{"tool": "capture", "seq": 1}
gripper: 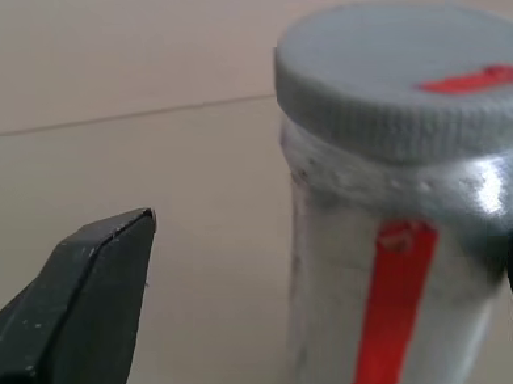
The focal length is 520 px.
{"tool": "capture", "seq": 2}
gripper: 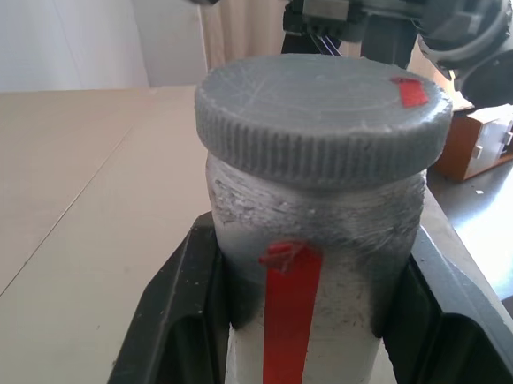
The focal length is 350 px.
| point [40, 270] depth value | 12.0 inches |
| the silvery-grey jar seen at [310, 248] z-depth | 2.3 inches |
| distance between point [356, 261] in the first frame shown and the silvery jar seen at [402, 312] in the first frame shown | 0.6 inches |
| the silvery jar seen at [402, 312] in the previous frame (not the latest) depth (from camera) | 3.8 inches |
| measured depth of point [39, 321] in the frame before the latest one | 2.5 inches |
